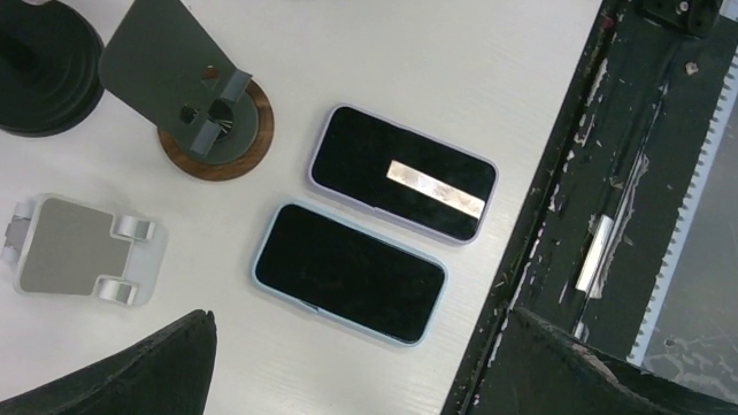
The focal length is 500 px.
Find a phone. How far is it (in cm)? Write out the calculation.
Pixel: (328, 266)
Edges: (264, 239), (433, 309)
Apparent span = √((433 - 264)² + (309 - 239)²) = 183 px
Actual span ≈ 14.7 cm
Distance from the camera = focal length · actual span / apparent span = 500 · 14.7 / 183 = 40.2 cm
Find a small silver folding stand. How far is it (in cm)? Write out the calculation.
Pixel: (82, 251)
Edges: (72, 295), (94, 208)
Apparent span = √((94 - 72)² + (295 - 208)²) = 90 px
Actual span ≈ 6.1 cm
Distance from the camera = focal length · actual span / apparent span = 500 · 6.1 / 90 = 33.9 cm
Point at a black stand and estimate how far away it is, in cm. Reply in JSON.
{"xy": [27, 47], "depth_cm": 37.5}
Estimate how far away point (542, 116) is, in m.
0.433
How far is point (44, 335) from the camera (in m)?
0.387
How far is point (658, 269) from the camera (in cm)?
43.2
